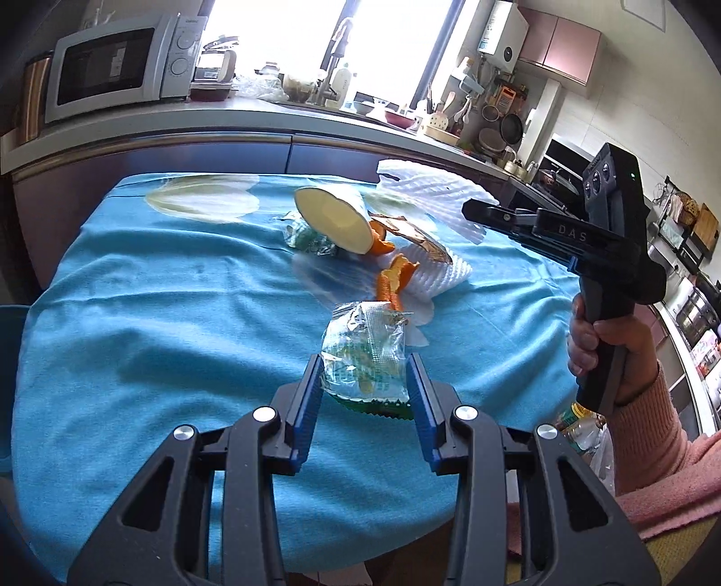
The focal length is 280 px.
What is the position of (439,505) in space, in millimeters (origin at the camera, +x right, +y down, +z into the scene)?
(45, 127, 124)

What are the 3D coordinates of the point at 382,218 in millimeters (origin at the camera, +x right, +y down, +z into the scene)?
(22, -86, 320)

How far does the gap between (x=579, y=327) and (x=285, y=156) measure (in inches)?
26.39

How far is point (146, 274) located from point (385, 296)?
20.9 centimetres

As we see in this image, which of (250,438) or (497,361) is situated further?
(497,361)

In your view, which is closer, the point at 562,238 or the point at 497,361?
the point at 562,238

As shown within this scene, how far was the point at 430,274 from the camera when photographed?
0.916ft

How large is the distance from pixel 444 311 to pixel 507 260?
0.840 ft

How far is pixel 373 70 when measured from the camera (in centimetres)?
117.7

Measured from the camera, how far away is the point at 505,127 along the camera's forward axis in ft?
5.311

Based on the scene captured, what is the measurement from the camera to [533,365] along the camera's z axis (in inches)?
9.61

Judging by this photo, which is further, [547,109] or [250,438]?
[547,109]

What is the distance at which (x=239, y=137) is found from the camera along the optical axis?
19.68 inches

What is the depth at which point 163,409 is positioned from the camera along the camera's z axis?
11.5cm

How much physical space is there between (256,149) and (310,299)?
0.503 m

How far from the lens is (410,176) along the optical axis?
19.9cm

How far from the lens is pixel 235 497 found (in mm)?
44

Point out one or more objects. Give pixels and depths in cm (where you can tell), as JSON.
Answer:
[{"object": "tipped paper cup", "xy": [334, 219], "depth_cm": 25.8}, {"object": "microwave", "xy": [113, 63]}, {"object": "bag", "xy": [581, 428]}, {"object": "blue tablecloth", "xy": [135, 338], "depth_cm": 12.9}, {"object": "orange peel", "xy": [394, 280], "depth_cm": 25.2}, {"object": "pink sleeve", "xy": [655, 433]}]
